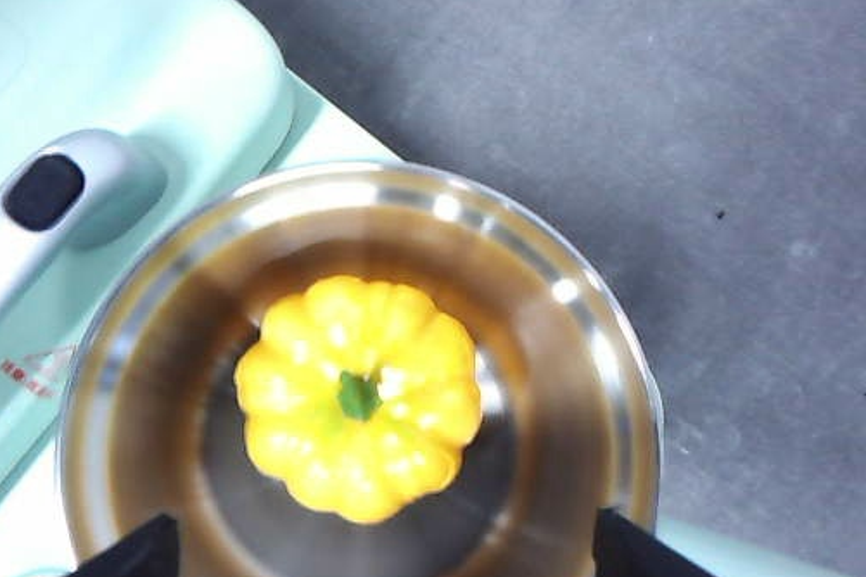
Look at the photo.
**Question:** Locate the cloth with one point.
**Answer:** This photo doesn't show any cloth.

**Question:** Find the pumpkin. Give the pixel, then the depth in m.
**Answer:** (358, 396), 0.233 m

